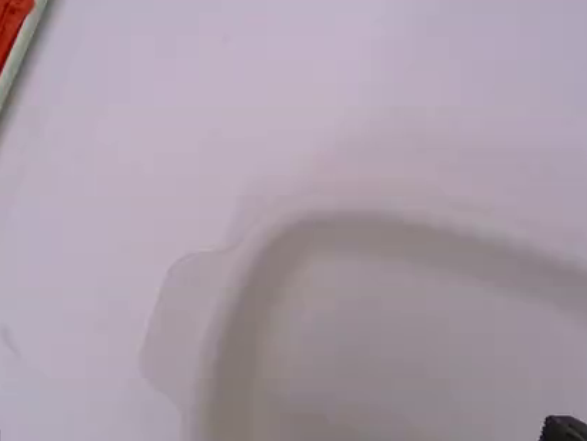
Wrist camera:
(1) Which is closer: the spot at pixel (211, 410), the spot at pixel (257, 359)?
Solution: spot at pixel (211, 410)
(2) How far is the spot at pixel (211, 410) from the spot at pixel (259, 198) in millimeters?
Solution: 104
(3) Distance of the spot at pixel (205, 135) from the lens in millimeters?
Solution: 282
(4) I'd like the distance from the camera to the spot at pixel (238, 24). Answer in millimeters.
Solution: 297
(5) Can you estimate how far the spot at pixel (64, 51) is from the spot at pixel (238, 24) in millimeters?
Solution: 95
